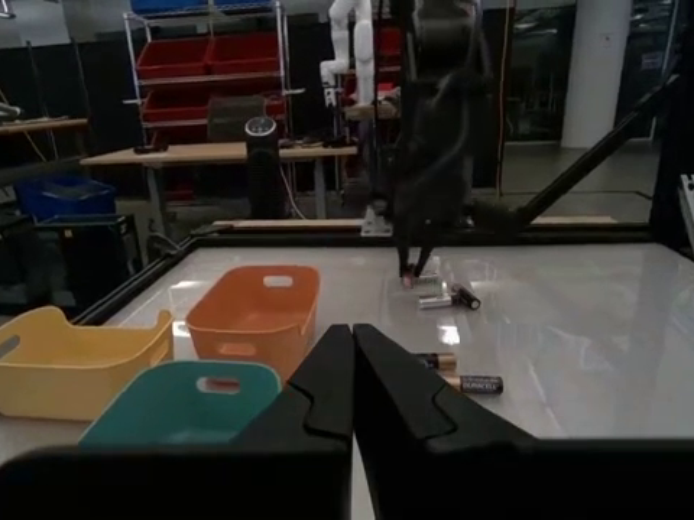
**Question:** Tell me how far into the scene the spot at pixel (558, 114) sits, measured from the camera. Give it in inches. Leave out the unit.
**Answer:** 179.3

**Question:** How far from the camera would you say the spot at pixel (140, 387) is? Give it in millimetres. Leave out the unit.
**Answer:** 315

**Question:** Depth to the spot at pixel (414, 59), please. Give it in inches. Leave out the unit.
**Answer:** 19.0

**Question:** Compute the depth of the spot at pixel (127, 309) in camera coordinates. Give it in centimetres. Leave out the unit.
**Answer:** 56.2

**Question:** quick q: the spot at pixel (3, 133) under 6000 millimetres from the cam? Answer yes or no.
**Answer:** yes

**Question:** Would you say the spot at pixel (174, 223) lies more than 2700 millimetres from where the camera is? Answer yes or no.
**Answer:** yes

